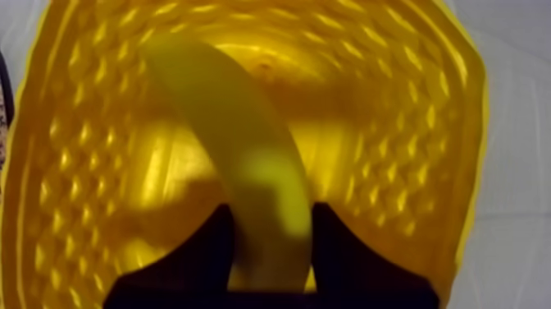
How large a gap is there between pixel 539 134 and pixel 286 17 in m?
0.29

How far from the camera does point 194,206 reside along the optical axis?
19.0 centimetres

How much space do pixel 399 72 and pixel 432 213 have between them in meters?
0.08

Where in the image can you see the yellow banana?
(237, 140)

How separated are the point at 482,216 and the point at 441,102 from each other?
0.16 m

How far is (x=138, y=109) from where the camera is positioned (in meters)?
0.17

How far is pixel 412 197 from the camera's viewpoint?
15.2 centimetres

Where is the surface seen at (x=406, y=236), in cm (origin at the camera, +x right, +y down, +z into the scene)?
(6.1, 4.1, 14.8)

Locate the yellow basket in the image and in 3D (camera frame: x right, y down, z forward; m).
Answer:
(394, 123), at (0.062, -0.018, 0.173)

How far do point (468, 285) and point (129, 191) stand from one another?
11.09 inches

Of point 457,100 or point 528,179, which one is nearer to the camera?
point 457,100

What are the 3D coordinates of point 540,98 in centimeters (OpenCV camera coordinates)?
(27.6, -6.2, 25.8)

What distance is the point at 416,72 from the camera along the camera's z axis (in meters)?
0.15

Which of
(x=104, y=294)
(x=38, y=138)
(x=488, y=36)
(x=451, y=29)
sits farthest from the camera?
(x=488, y=36)

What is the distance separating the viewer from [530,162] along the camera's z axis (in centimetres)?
25.3

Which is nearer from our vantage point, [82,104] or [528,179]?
[82,104]

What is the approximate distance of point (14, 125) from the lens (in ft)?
0.26

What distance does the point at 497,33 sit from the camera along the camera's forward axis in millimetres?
245

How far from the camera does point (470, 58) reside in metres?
0.12
